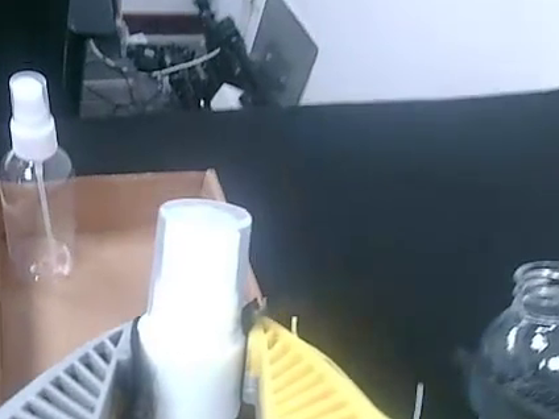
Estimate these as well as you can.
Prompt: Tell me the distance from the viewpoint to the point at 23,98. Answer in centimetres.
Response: Roughly 27.5 centimetres

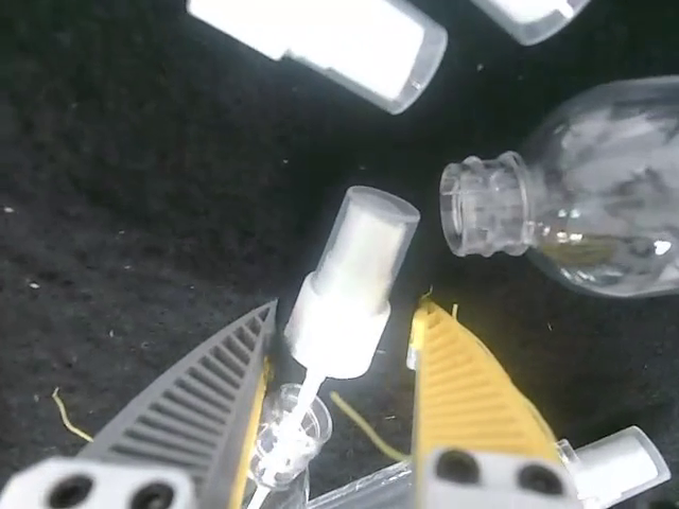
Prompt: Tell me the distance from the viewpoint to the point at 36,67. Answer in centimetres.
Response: Roughly 10.8 centimetres

